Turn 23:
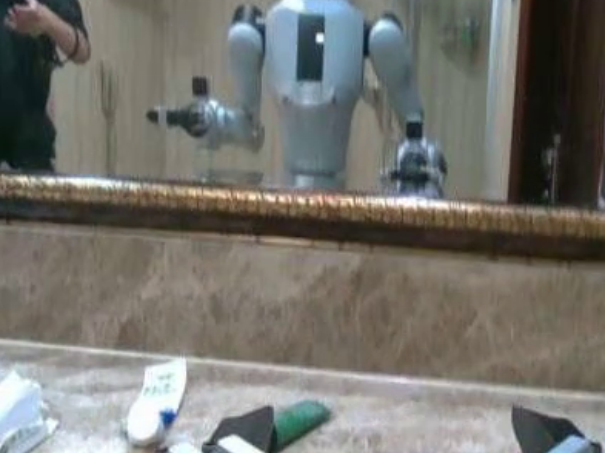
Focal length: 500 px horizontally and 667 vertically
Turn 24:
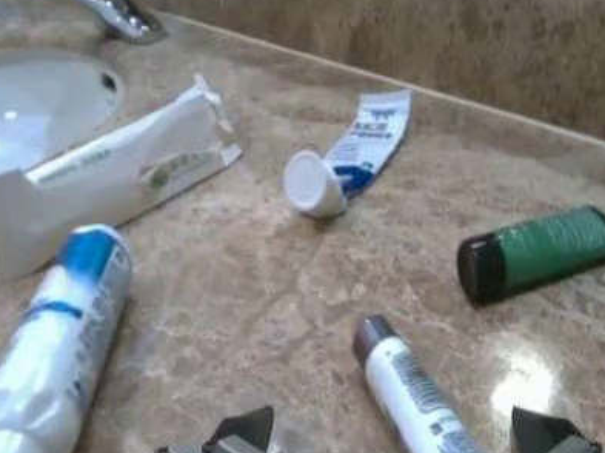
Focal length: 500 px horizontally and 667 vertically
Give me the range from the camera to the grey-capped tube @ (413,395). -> 19.5 cm
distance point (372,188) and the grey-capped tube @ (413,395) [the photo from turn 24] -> 17.4 cm
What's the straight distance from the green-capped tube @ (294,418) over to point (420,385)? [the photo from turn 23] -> 17.9 cm
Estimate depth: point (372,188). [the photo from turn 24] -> 35.5 cm
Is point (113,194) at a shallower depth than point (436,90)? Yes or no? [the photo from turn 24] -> yes
